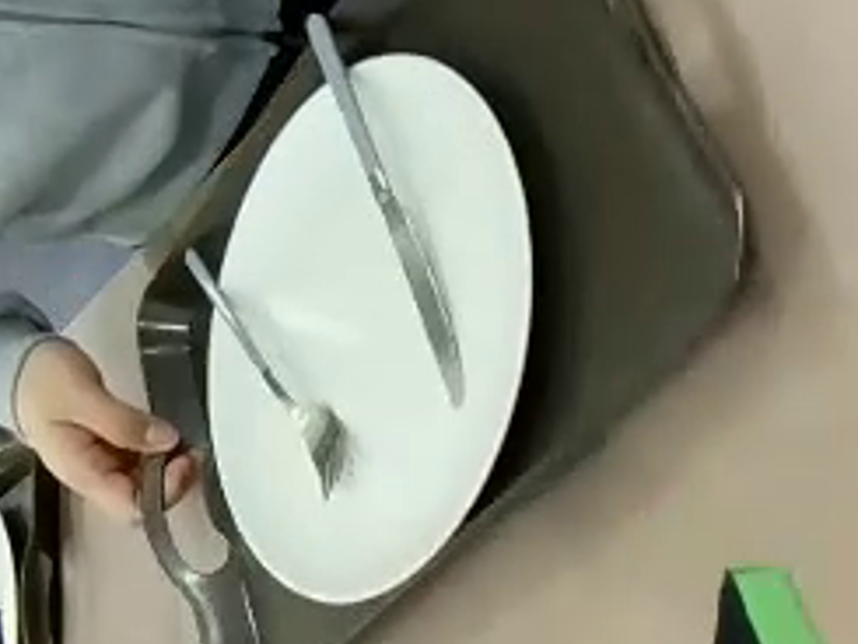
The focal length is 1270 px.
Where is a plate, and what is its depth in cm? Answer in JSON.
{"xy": [316, 285], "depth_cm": 65.6}
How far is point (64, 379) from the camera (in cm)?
73.3
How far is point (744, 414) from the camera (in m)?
0.428
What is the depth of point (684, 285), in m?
0.455
